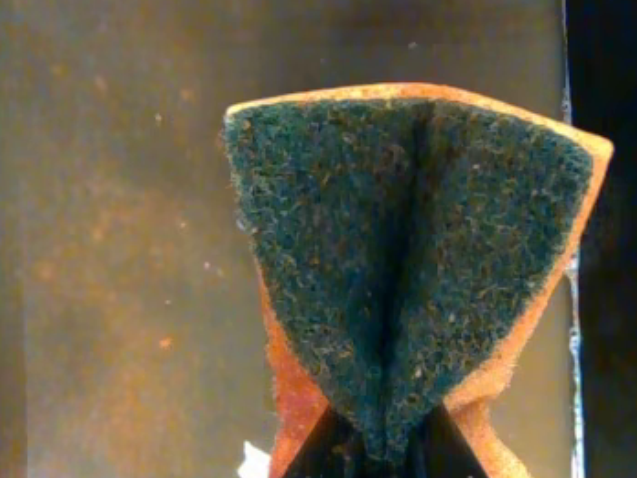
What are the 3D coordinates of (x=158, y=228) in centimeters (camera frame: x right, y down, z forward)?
(-4.5, -0.3, 17.5)

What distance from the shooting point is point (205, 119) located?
0.565 ft

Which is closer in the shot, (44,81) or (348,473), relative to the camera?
(348,473)

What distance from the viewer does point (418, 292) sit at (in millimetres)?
84

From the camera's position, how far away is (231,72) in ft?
0.561

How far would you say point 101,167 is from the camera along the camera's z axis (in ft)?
0.573

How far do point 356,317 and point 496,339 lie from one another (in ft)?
0.064

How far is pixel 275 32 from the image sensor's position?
0.170 metres

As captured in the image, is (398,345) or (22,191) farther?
(22,191)

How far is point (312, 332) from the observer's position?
0.082m

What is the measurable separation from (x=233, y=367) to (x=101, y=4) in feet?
0.359

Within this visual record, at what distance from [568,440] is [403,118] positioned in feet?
0.423

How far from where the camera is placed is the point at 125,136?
0.571 feet

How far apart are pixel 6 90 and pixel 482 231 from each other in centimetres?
15.0

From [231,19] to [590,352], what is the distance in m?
0.140

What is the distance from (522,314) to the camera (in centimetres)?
8.0

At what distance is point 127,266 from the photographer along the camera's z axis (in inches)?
6.92

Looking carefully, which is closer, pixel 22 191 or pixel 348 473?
pixel 348 473

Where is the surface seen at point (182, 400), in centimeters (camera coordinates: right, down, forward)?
(-3.8, 4.6, 17.7)

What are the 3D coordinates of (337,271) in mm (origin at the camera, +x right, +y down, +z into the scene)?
(3, 5, 84)
